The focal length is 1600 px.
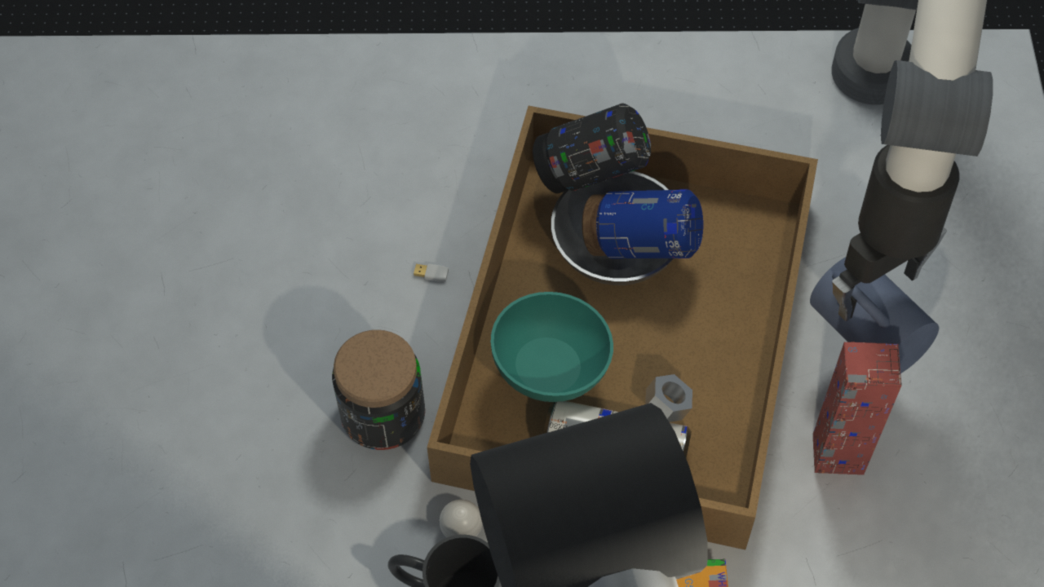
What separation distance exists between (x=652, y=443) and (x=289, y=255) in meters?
0.85

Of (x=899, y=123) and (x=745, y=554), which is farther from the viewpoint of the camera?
(x=745, y=554)

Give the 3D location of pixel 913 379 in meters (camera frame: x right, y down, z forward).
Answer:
(0.384, 0.084, 1.565)

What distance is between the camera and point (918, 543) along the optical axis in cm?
147.6

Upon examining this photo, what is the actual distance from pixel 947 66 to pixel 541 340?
49.8 cm

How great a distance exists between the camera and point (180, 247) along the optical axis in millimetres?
1649

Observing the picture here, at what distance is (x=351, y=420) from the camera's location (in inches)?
58.47

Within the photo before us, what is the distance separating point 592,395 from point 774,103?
1.360ft

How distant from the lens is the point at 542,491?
33.34 inches

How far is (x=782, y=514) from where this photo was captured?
4.894ft

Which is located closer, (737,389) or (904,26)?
(737,389)

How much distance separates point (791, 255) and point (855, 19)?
147.4 centimetres

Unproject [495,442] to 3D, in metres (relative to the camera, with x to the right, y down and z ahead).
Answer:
(-0.025, 0.142, 1.528)

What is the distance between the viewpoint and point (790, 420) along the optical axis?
1542mm

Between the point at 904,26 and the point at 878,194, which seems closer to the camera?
the point at 878,194

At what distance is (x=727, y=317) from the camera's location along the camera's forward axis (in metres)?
1.60

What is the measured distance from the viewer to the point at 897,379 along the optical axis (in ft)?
4.46
